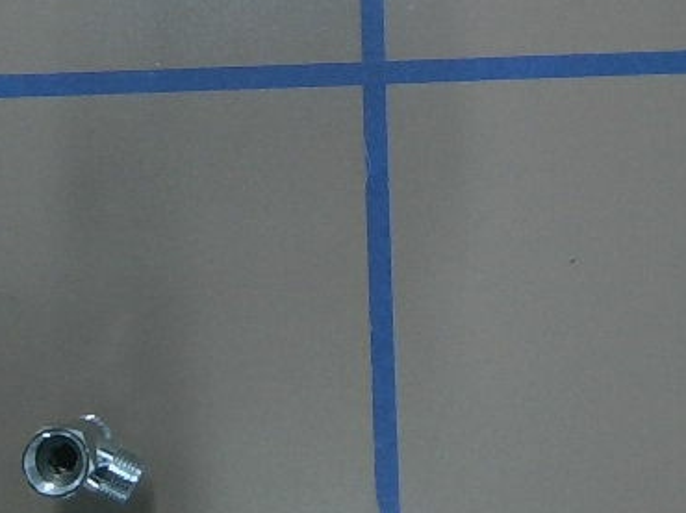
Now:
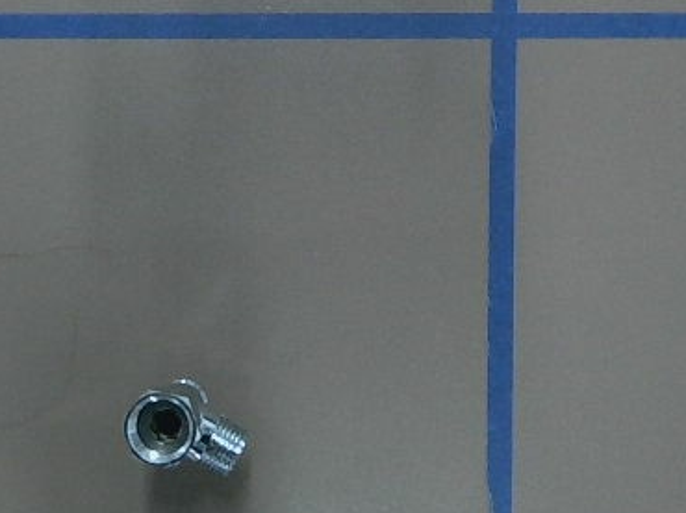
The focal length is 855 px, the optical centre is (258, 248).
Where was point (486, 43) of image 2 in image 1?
[359, 89]
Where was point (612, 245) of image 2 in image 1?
[481, 271]
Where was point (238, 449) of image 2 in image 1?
[134, 477]
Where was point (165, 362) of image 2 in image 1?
[71, 400]
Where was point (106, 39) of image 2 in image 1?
[5, 98]
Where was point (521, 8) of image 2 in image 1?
[388, 57]
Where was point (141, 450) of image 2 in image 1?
[38, 483]
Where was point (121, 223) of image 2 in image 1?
[24, 269]
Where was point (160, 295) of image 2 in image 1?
[63, 336]
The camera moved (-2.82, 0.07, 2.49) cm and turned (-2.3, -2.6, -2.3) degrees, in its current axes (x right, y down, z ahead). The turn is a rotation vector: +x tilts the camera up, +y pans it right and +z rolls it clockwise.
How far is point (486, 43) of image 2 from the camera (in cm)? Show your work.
In image 1: (359, 89)
Lens distortion: small
Corrected for the turn = (359, 89) rotated by (2.3, 2.6, 2.3) degrees = (407, 57)
Disparity in x = 407 - 486 = -79 px
Pixels from centre = 407 - 258 = 149 px
Depth = (focal length * move right - pixels from centre * move ahead) / disparity = (855 * (-2.82) - 149 * 2.49) / (-79) = (-2411.1 - 371.01) / (-79) = -2782.11 / (-79) = 35.2 cm
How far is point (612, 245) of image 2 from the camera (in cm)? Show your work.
In image 1: (481, 271)
Lens distortion: small
Corrected for the turn = (481, 271) rotated by (2.3, 2.6, 2.3) degrees = (522, 247)
Disparity in x = 522 - 612 = -90 px
Pixels from centre = 522 - 258 = 264 px
Depth = (focal length * move right - pixels from centre * move ahead) / disparity = (855 * (-2.82) - 264 * 2.49) / (-90) = (-2411.1 - 657.36) / (-90) = -3068.46 / (-90) = 34.1 cm
